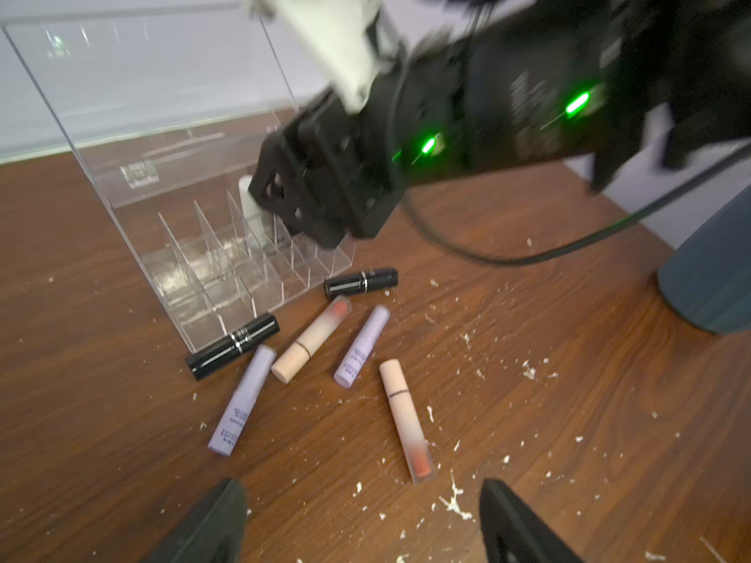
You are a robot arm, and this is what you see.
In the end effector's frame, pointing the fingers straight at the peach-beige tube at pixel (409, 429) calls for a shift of 2 inches to the right and 4 inches down.
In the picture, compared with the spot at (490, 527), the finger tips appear higher.
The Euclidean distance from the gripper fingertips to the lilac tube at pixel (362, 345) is 7 inches.
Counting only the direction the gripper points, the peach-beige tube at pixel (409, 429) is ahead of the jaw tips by 5 inches.
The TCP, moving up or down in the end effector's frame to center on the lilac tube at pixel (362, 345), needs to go 3 inches down.
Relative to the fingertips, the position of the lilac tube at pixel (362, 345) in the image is higher.
